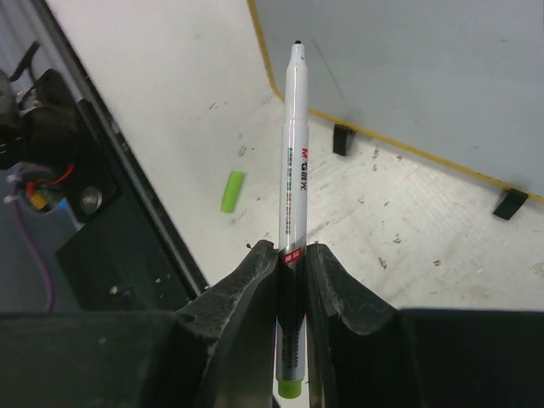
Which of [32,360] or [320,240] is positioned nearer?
[32,360]

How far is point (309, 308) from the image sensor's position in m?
0.107

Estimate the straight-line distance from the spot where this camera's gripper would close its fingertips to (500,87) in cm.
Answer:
16.3

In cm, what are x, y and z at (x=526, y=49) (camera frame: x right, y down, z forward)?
(13.3, -8.1, 18.1)

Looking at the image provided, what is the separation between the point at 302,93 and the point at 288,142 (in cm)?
1.9

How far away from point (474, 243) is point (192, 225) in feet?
0.886

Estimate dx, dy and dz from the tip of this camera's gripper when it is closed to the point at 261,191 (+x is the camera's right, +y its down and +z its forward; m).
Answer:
(-0.018, -0.030, 0.217)

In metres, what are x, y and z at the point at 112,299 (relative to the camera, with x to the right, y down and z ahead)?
(-0.178, 0.107, 0.426)

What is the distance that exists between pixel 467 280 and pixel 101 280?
38.2 cm

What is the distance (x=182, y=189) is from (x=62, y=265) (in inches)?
7.39

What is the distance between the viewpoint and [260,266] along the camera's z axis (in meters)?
0.110

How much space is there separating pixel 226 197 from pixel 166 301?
0.131 metres

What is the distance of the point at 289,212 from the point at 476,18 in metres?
0.152

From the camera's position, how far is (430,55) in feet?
0.709

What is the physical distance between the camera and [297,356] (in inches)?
4.78

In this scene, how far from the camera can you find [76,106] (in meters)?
0.462

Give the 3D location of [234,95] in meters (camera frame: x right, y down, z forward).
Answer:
(-0.038, -0.112, 0.386)

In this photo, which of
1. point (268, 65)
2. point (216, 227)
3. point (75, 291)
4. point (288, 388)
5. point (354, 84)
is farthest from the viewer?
point (75, 291)

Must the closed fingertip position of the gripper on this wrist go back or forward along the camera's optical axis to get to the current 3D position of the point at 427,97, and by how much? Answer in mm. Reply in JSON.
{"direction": "forward", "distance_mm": 92}

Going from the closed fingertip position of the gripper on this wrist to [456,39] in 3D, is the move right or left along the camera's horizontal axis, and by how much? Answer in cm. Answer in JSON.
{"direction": "right", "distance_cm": 9.5}

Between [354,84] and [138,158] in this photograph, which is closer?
[354,84]

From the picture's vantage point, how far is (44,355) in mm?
31

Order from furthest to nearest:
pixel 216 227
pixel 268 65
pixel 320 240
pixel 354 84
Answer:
1. pixel 216 227
2. pixel 320 240
3. pixel 268 65
4. pixel 354 84

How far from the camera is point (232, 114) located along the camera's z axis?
1.264 feet

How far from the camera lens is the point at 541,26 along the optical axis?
0.169 meters

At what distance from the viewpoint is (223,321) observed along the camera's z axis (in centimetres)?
7.1

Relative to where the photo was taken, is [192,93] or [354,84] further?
[192,93]
